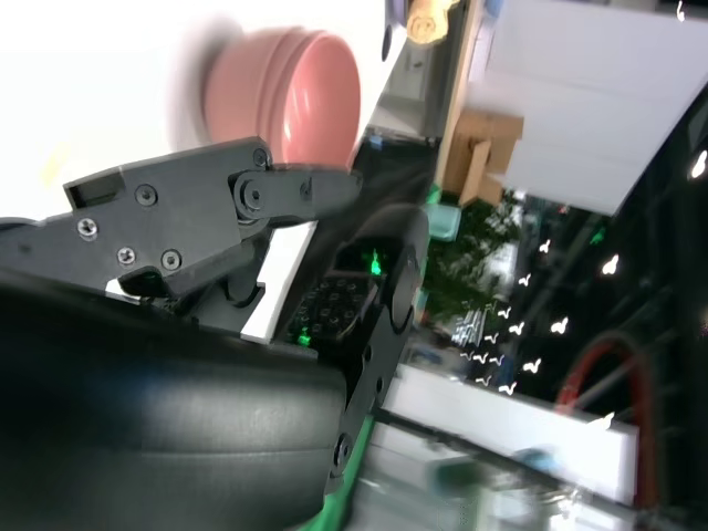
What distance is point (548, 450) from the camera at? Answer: Around 1689mm.
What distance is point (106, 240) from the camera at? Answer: Around 75mm.
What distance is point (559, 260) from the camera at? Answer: Around 4179mm.
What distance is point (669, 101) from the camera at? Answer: Around 1730mm.
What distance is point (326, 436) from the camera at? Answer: Around 82mm.
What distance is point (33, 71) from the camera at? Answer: Around 194mm.
